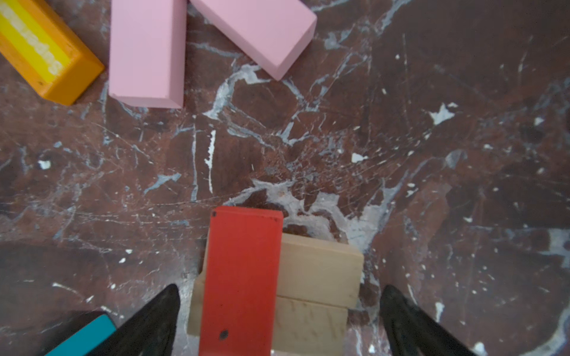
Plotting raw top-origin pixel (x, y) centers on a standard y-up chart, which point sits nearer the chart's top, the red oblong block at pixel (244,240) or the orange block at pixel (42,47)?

the red oblong block

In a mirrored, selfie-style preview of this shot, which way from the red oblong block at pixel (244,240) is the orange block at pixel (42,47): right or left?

right

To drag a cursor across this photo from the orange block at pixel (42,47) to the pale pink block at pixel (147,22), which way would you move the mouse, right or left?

right

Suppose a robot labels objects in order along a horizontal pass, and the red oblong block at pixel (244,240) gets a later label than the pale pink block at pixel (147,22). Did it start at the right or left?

left

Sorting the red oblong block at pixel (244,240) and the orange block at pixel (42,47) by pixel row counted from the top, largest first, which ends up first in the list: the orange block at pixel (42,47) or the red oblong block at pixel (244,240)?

the red oblong block

